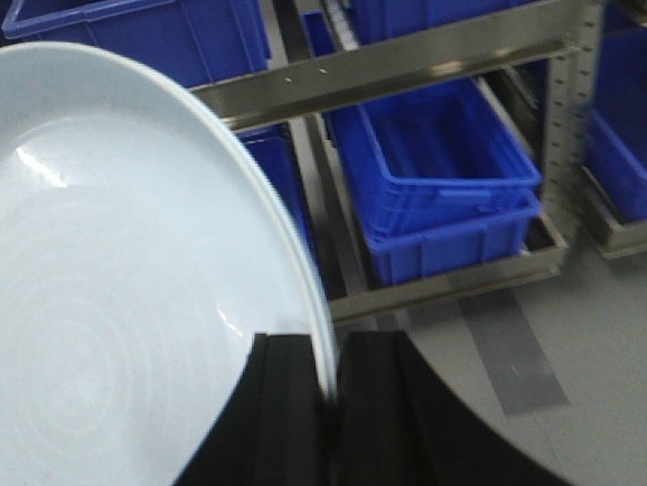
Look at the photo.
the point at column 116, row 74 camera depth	15 cm
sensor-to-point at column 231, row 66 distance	85 cm
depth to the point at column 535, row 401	119 cm
